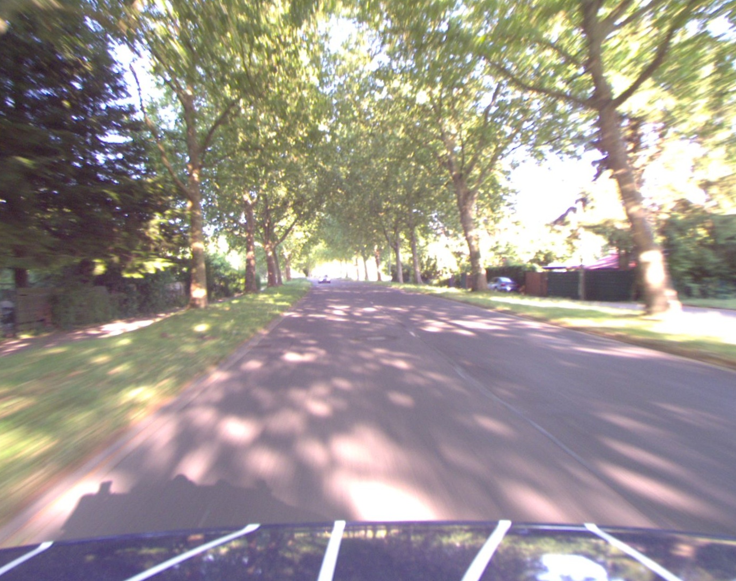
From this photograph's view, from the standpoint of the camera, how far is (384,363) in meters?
8.90

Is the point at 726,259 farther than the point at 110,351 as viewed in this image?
Yes

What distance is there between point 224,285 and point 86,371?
4355cm

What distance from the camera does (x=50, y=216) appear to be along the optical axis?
1558 centimetres

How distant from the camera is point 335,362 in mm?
9040

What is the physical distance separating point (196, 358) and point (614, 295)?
75.2 ft

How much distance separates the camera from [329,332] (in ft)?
44.6

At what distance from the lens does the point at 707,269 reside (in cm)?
2198

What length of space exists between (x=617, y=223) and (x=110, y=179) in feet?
69.9

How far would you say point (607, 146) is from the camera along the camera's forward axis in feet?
40.8

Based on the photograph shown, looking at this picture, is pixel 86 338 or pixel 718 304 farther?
pixel 718 304

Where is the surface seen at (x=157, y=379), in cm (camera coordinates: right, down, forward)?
(-315, 131, 712)

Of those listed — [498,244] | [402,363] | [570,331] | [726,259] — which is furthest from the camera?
[498,244]

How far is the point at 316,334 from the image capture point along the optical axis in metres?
13.2

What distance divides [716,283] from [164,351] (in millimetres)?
25447

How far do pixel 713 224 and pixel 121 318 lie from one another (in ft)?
87.3

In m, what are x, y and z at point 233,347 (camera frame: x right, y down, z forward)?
(-2.93, 1.23, 10.34)

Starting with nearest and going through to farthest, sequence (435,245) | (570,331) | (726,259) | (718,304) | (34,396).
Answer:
(34,396) < (570,331) < (718,304) < (726,259) < (435,245)

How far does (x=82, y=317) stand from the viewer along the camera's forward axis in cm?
2017

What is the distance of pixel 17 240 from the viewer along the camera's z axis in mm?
13372

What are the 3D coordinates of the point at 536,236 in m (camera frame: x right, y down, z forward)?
(14.47, -4.74, 43.47)

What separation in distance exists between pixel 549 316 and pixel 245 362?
31.1 ft

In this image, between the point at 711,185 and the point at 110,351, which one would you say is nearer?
the point at 110,351
